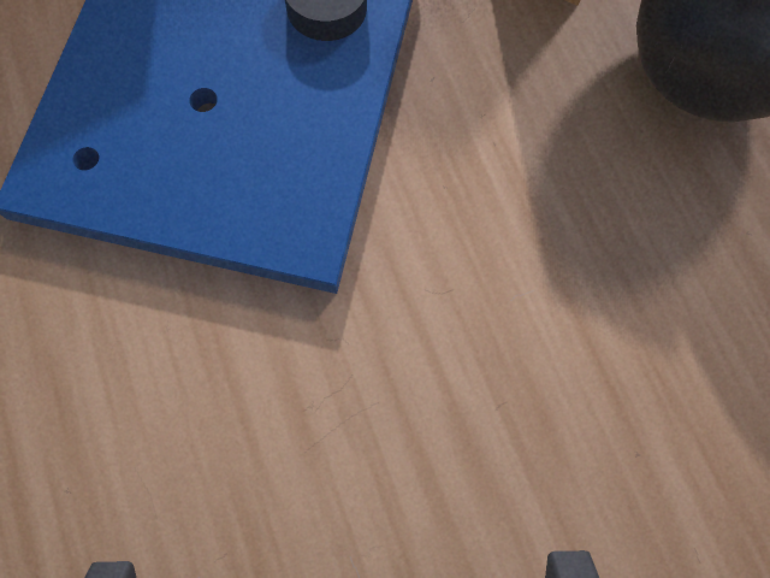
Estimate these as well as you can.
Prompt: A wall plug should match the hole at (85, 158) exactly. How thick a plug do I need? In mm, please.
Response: 9 mm.

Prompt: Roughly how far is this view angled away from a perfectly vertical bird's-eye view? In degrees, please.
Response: 17 degrees.

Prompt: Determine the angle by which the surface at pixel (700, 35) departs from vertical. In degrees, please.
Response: 25 degrees.

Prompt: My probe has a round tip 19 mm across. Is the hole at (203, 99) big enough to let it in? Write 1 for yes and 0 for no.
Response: 0

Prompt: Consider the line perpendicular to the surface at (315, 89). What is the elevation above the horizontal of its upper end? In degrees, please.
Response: 90 degrees.

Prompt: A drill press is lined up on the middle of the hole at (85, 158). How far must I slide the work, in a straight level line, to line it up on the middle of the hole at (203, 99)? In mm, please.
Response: 44 mm.

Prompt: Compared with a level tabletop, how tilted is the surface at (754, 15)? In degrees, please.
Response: 50 degrees.

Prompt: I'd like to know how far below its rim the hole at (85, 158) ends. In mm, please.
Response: 8 mm.

